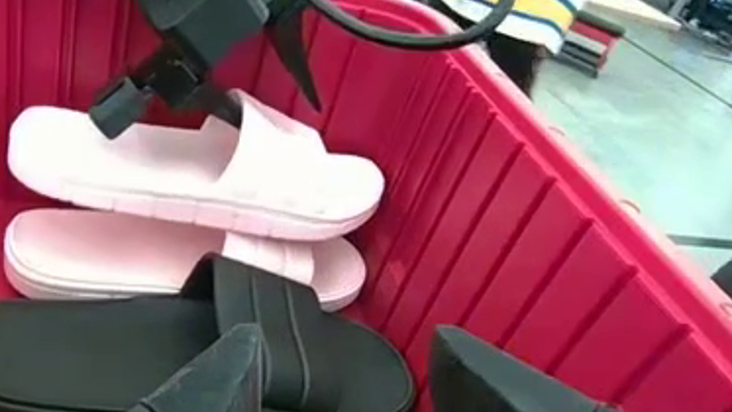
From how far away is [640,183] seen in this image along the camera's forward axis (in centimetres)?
312.0

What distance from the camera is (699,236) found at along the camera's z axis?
2.85m

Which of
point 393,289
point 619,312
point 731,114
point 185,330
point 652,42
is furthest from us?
point 652,42

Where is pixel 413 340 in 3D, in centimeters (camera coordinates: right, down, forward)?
(2.9, 8.6, 40.9)

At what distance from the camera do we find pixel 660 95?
444.8cm

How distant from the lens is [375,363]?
1.326 feet

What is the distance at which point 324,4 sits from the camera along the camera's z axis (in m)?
0.33

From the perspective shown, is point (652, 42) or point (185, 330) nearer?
point (185, 330)

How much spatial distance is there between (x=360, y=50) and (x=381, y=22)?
0.87 inches

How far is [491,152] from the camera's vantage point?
1.176ft

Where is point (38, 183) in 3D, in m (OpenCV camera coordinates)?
(-0.186, -0.013, 0.341)

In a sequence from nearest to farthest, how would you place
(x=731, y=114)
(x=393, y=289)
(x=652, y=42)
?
(x=393, y=289) < (x=731, y=114) < (x=652, y=42)

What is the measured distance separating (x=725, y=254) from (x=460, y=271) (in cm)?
281.1

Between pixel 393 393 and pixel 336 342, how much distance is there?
1.85 inches

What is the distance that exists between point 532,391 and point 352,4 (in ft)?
1.22

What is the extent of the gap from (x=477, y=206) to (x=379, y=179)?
0.10m

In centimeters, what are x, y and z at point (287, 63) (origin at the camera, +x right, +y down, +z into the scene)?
(-5.1, -8.9, 40.4)

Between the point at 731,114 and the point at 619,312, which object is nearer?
the point at 619,312

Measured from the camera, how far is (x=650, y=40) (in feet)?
18.48

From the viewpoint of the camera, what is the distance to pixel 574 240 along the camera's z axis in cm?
30.1

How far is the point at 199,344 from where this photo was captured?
0.35 metres

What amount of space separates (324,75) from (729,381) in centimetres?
29.6
